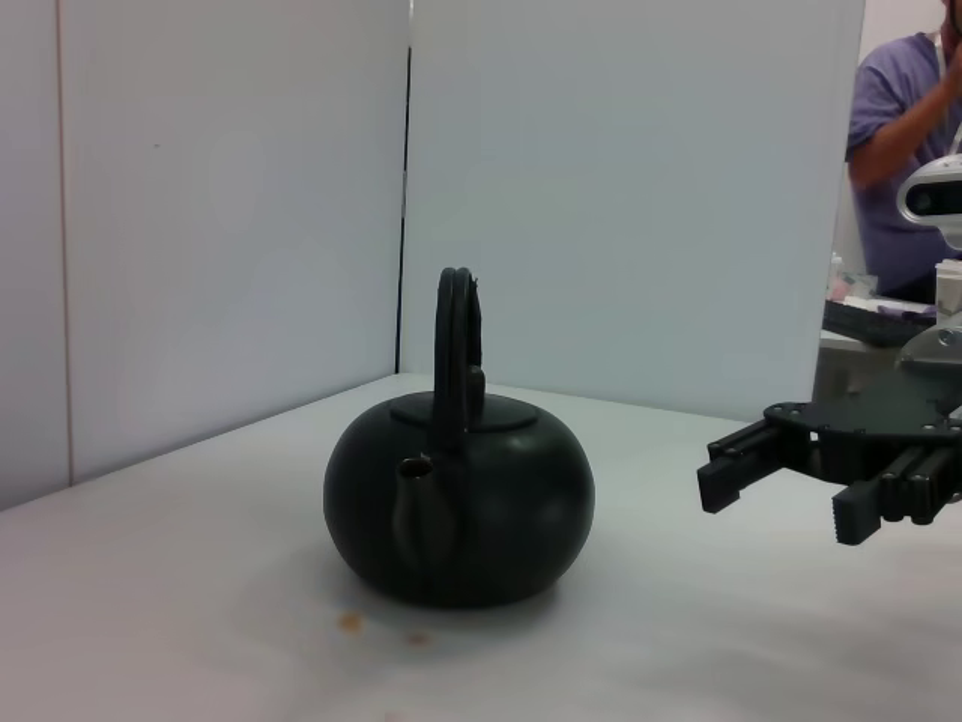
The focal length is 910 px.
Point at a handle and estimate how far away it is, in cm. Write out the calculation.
Location: (459, 379)
Edges: (456, 450), (463, 268)
Apparent size = √((463 - 456)² + (450 - 268)²) = 182 px
True size ≈ 8.3 cm
Distance from the camera = focal length × true size / apparent size = 910 × 8.3 / 182 = 41.5 cm
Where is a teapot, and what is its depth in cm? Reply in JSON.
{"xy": [459, 488], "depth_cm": 40.2}
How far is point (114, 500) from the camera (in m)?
0.56
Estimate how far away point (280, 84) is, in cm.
71.3
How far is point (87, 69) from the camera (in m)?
0.55
